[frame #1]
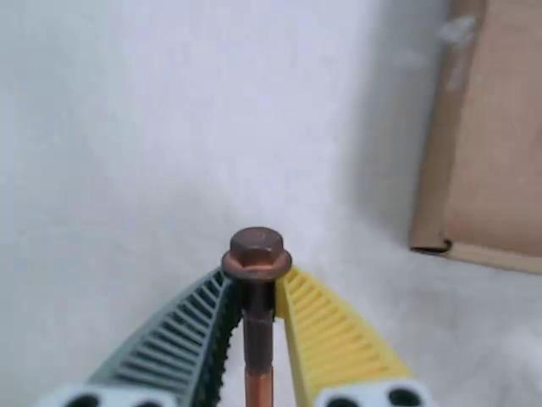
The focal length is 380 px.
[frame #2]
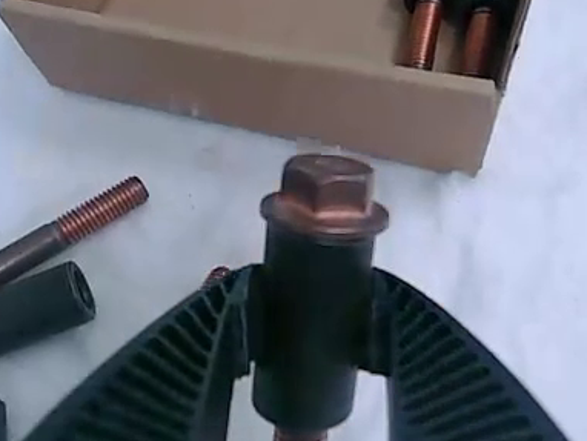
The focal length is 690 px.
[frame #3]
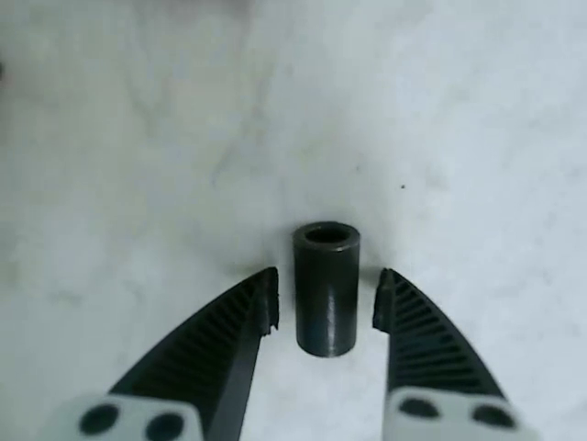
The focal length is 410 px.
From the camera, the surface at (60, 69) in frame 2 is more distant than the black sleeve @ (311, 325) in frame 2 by 12.4 cm.
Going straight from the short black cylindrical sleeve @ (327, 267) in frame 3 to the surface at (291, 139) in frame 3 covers 3.6 cm.
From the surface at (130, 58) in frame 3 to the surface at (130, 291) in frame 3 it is 6.8 cm.
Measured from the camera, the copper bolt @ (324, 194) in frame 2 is 10.8 cm away.
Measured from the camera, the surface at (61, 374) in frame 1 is 16.5 cm away.
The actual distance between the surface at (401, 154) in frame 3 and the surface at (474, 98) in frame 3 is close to 2.3 cm.
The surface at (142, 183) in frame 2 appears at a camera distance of 22.2 cm.
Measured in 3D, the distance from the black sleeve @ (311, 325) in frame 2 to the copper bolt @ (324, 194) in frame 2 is 2.2 cm.
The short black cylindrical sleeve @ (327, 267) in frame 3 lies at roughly 10.8 cm from the camera.
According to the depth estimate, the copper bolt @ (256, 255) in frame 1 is 10.9 cm from the camera.
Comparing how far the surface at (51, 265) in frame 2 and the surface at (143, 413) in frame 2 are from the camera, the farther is the surface at (51, 265) in frame 2.
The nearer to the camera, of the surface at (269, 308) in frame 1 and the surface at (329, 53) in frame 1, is the surface at (269, 308) in frame 1.
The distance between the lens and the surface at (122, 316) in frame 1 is 16.9 cm.
